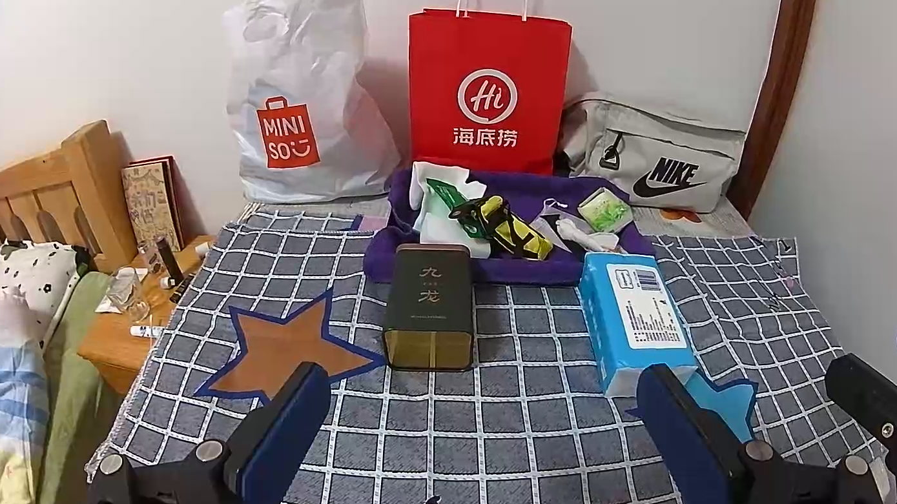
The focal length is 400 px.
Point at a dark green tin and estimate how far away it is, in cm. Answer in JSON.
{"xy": [429, 306], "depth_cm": 35.2}
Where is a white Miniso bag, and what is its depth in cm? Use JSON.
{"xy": [297, 99], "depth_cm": 43.6}
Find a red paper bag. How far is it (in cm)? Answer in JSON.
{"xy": [487, 93], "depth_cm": 53.7}
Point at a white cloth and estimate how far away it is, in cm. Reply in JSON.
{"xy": [436, 206], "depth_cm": 51.6}
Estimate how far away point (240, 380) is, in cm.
32.9
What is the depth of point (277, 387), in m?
0.331
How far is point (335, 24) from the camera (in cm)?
40.0
